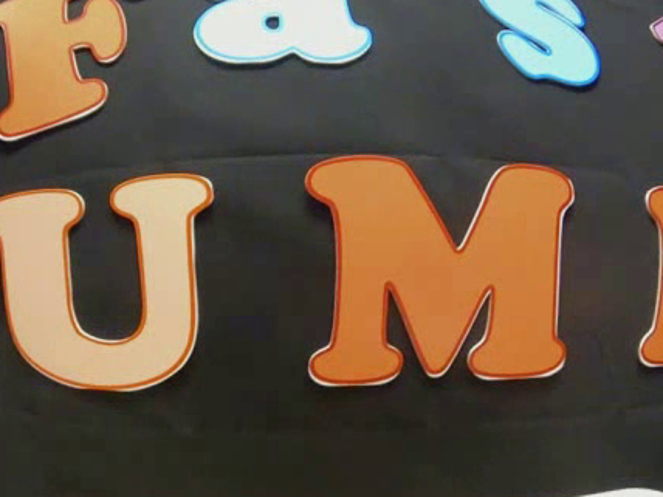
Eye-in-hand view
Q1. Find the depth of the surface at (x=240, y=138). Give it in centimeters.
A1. I'd estimate 59.3 centimeters.

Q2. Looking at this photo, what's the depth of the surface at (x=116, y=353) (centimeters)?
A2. Looks like 55.5 centimeters.

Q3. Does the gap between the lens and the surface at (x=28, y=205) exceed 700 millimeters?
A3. nope

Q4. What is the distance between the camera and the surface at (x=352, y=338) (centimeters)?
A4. That's 57.8 centimeters.

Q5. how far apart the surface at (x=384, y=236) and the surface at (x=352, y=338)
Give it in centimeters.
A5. Roughly 14.0 centimeters in a straight line.

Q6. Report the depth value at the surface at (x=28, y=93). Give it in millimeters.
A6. I'd say 585 millimeters.

